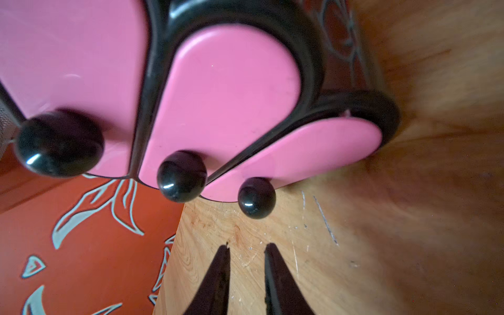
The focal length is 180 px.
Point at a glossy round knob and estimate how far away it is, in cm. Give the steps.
Pixel: (182, 169)
Edge pixels: (170, 154), (192, 198)
Apparent size = sqrt((192 - 170)^2 + (198 - 154)^2) = 49 px
True size: about 2.7 cm
Distance = focal length * true size / apparent size = 180 * 2.7 / 49 = 9.9 cm
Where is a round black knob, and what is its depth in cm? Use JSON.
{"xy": [60, 143], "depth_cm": 7.5}
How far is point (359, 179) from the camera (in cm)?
11.0
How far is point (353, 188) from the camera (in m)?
0.11
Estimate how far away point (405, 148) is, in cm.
9.4
